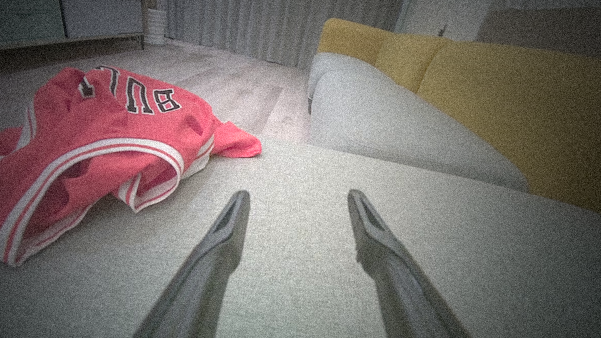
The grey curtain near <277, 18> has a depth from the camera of 326 cm.
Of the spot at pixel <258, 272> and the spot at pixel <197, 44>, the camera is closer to the spot at pixel <258, 272>.
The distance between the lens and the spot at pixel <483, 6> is 160 cm.
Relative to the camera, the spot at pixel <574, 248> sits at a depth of 31 cm.
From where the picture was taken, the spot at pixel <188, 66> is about 226 cm away.
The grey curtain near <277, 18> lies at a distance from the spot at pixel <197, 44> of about 116 cm.
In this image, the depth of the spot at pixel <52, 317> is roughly 14 cm.
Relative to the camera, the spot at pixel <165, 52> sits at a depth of 262 cm.
